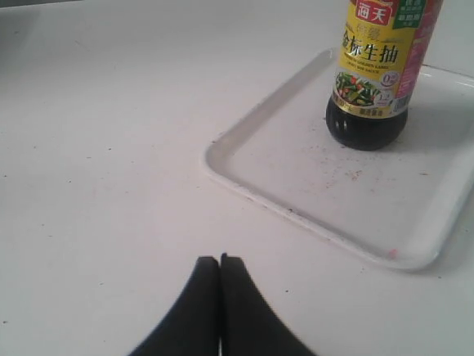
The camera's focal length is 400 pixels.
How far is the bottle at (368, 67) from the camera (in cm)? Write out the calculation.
Real size: about 5.8 cm
Edge pixels: (338, 61), (416, 78)
Size in pixels = sqrt((416 - 338)^2 + (78 - 61)^2) = 80 px
Distance from the camera = focal length * real size / size in pixels = 400 * 5.8 / 80 = 29.0 cm
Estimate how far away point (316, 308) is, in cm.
25.0
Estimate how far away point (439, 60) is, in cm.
44.5
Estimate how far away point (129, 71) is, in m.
0.48
